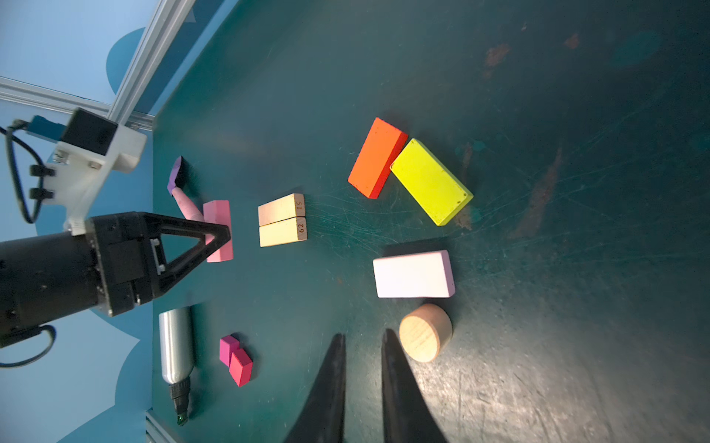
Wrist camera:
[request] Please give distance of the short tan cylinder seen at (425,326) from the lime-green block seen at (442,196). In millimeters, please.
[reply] 84 millimeters
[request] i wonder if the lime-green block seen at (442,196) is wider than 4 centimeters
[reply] no
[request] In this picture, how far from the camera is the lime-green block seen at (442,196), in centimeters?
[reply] 17.8 centimeters
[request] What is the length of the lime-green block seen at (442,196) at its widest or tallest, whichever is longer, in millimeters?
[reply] 61 millimeters
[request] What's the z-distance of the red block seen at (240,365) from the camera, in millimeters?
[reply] 334 millimeters
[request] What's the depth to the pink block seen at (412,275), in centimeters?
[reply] 18.8 centimeters
